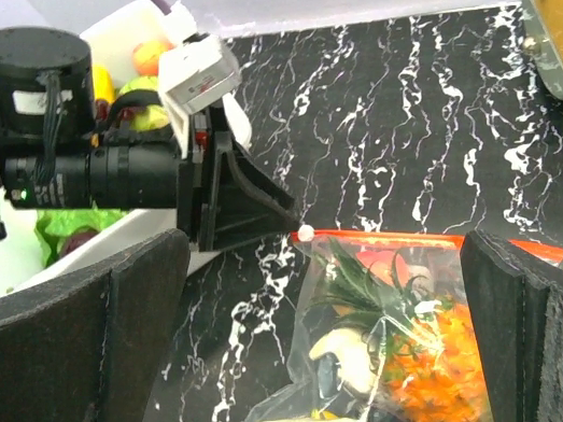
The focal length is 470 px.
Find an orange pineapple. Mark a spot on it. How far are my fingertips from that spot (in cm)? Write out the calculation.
Where the fingertips would meet: at (323, 239), depth ≈ 14.9 cm
Orange pineapple: at (433, 380), depth ≈ 32.7 cm
Forward = object depth - fingertip depth = 32.7 - 14.9 = 17.8 cm
Right of the fingertips ≈ 6.7 cm
Down from the fingertips ≈ 12.0 cm
Straight-line distance = √(forward² + right² + down²) = √(17.8² + 6.7² + 12.0²) = 22.5 cm
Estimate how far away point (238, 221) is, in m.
0.373
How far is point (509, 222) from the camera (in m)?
0.488
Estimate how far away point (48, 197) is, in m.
0.305
